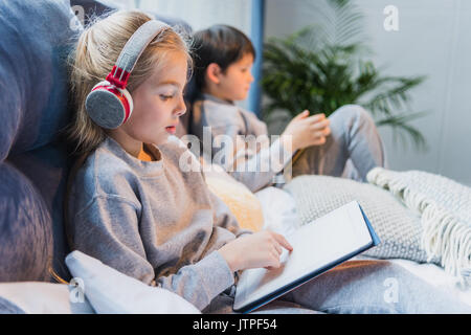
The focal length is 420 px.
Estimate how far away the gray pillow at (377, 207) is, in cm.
99.1
